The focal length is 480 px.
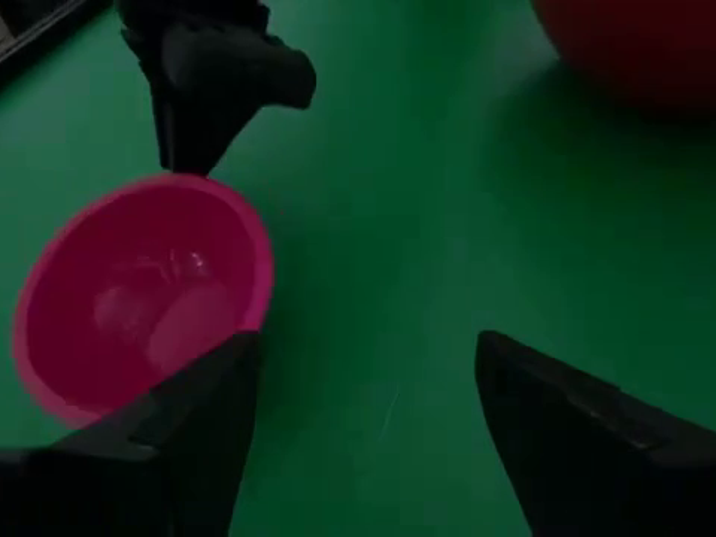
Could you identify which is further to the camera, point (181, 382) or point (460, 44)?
point (460, 44)

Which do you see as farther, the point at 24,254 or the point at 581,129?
the point at 581,129

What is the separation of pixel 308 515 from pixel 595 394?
0.155m

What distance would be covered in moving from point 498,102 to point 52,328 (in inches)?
13.09

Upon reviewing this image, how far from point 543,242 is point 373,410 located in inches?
5.56

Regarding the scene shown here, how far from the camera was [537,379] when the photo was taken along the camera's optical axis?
0.081 m

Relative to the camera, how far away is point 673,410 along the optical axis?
0.216 meters

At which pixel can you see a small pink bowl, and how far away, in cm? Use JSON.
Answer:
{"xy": [142, 291], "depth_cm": 24.2}

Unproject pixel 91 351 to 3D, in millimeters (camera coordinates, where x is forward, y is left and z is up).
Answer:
(217, 124, -38)

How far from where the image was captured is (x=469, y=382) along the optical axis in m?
0.229

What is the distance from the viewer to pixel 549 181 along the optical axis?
0.314m

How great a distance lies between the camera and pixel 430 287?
26.6cm

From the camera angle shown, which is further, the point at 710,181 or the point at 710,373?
the point at 710,181

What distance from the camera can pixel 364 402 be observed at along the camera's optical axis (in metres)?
0.225

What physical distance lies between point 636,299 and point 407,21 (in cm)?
34.7

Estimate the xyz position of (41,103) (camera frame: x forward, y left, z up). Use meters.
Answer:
(0.417, 0.285, 0.148)

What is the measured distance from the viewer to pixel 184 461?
0.210ft

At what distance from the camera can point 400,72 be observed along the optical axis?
16.16 inches
